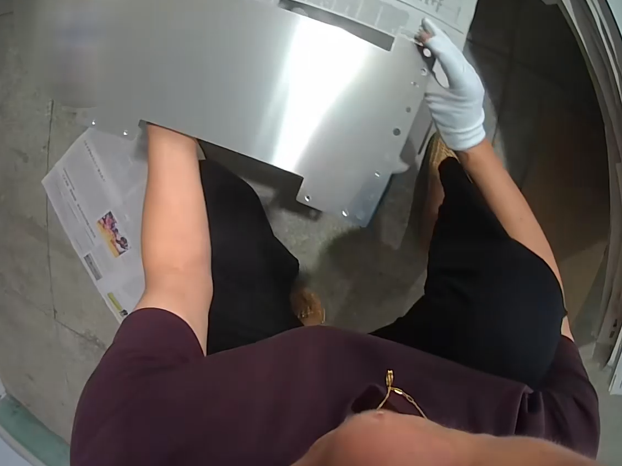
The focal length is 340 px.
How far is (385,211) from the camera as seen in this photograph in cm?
66.6

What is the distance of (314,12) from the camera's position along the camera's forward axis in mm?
453

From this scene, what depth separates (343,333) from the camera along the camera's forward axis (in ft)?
0.875

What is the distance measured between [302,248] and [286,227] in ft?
0.183

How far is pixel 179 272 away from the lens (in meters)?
0.354

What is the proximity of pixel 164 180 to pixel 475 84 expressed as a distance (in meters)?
0.385

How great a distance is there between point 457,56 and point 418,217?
36.1 centimetres

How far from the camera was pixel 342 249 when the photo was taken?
2.333 ft

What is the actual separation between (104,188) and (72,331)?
61.8 centimetres

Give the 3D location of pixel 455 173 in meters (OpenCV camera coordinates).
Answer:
(0.190, -0.077, 0.410)

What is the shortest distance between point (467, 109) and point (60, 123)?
98.2 cm

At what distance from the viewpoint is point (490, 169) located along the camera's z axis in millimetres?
365

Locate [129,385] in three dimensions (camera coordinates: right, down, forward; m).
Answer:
(-0.121, 0.106, 0.191)

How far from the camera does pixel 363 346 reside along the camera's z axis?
0.247 metres

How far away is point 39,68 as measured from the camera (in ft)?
2.342

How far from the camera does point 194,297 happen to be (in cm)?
34.8

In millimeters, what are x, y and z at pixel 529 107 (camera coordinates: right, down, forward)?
(455, -250, 553)
